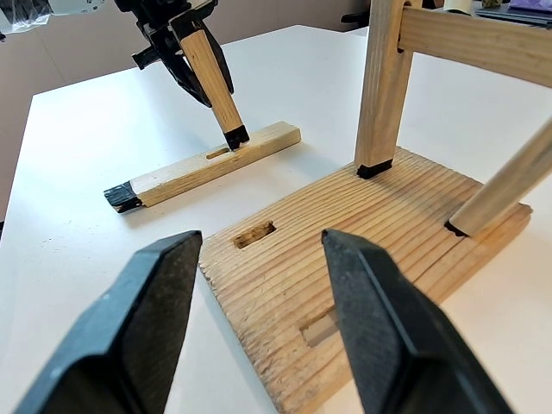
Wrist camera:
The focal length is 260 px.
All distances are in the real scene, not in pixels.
point [523, 73] to point [464, 276] straight line: 12 cm
point [464, 276] depth value: 16 cm
greater camera distance (point [389, 218], point [523, 73]): Point [389, 218]
point [287, 380] observed depth: 13 cm
